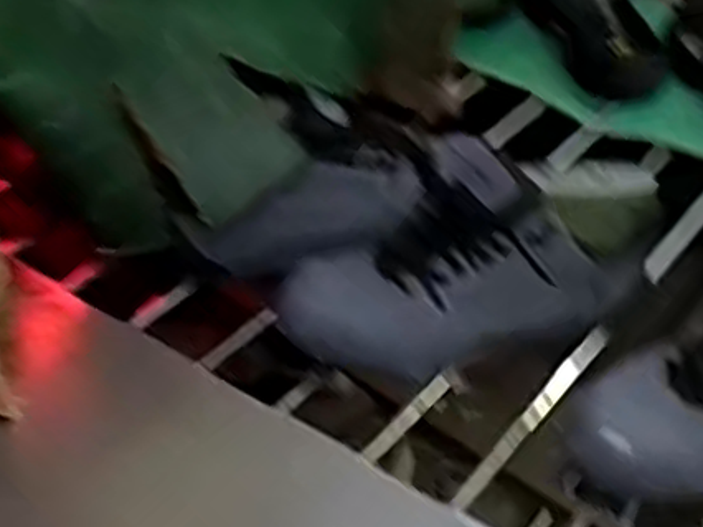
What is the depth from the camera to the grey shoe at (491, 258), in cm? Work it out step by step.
Edges: (281, 283), (641, 283)
Actual size across the view ≈ 25.4 cm
Size in the image = 641 - 281 = 360 px
Focal length ≈ 980 px
Depth = focal length × actual size / size in the image = 980 × 25.4 / 360 = 69.1 cm
